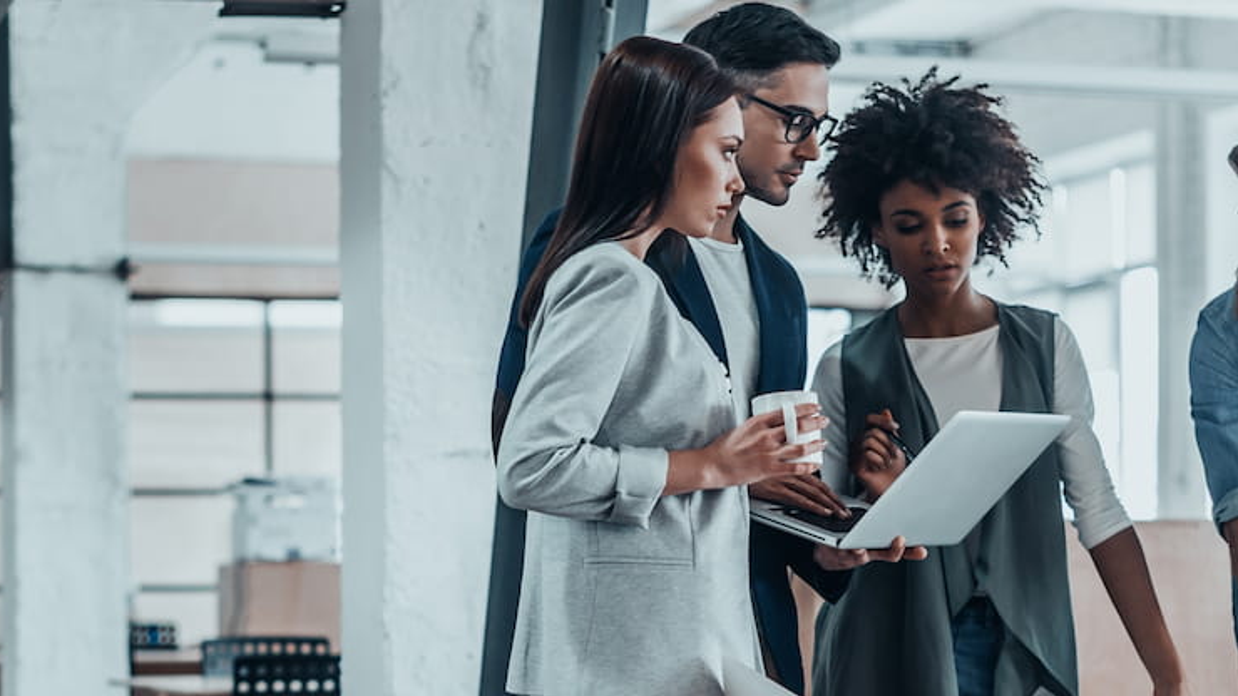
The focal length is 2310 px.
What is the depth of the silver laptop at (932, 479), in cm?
235.7
